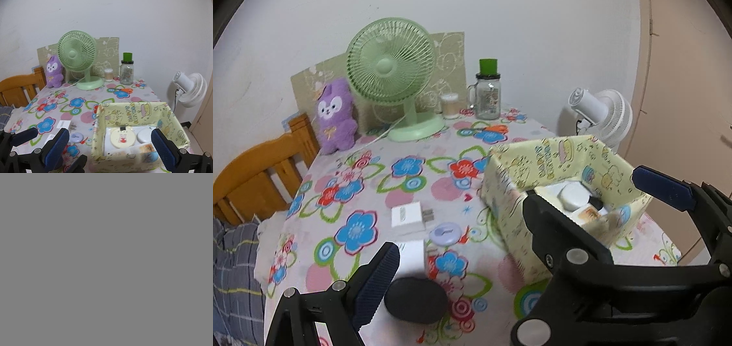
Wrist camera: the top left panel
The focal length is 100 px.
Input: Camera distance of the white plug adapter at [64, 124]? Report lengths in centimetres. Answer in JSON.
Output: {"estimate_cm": 29.8}
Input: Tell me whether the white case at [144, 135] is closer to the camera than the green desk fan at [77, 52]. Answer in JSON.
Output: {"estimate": true}
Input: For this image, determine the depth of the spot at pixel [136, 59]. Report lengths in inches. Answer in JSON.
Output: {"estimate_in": 26.5}
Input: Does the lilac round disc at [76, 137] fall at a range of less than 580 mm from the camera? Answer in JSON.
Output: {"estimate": true}
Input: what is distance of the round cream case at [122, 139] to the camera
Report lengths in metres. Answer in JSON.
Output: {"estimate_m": 0.247}
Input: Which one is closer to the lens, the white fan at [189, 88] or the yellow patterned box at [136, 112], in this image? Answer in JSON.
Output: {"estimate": "yellow patterned box"}
